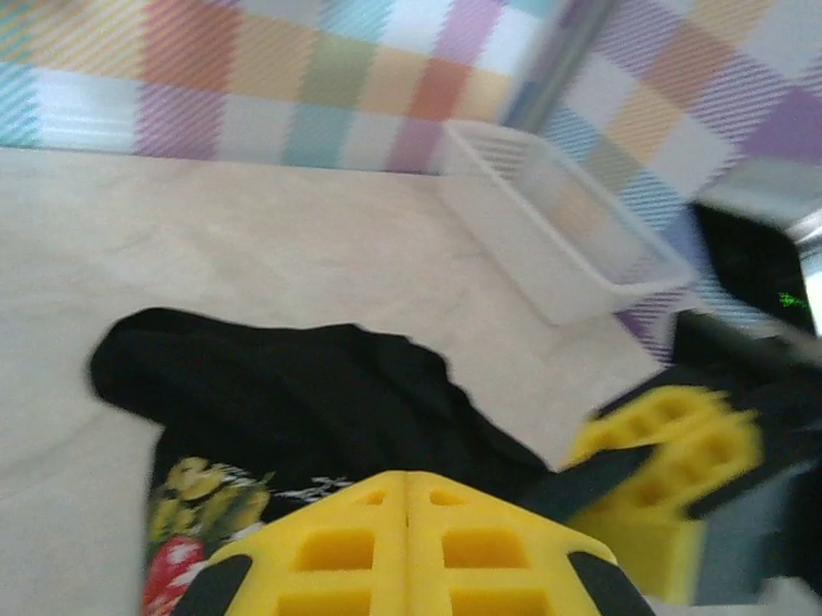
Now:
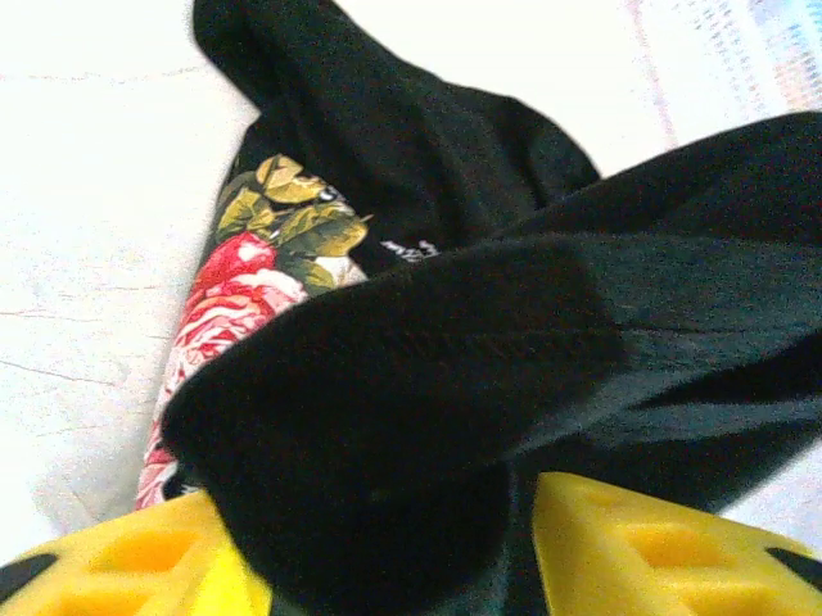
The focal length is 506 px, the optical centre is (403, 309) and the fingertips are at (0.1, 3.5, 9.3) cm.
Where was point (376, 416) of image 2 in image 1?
out of view
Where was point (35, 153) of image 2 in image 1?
out of view
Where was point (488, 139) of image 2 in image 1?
[343, 366]
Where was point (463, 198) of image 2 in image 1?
[333, 430]
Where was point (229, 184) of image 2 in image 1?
[150, 501]
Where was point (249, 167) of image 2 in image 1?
[163, 479]
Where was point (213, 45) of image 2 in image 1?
[109, 392]
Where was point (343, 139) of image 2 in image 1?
[227, 420]
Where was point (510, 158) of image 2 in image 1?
[367, 371]
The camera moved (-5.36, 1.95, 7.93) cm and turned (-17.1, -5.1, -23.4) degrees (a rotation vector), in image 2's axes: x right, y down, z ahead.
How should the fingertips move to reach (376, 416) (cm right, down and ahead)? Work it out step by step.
Same point in image 1: out of view, so can't triangulate
Depth by eye ≈ 7.3 cm
Right of the camera = (x - centre x) · depth / focal length = (376 - 403) · 7.3 / 506 = -0.4 cm
Down from the camera = (y - centre y) · depth / focal length = (416 - 309) · 7.3 / 506 = 1.5 cm
Offset = (right, down, depth) - fingertips = (-0.4, 1.5, 7.3) - (0.1, 3.5, 9.3) = (-0.5, -2.0, -2.0) cm
Between the fingers? no
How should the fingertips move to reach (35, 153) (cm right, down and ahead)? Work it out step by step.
Same point in image 1: out of view, so can't triangulate
Depth by eye ≈ 21.4 cm
Right of the camera ≈ -15.8 cm
Down from the camera ≈ -6.7 cm
Offset = (right, down, depth) - fingertips = (-15.8, -6.7, 21.4) - (0.1, 3.5, 9.3) = (-15.9, -10.2, 12.1) cm
Between the fingers? no
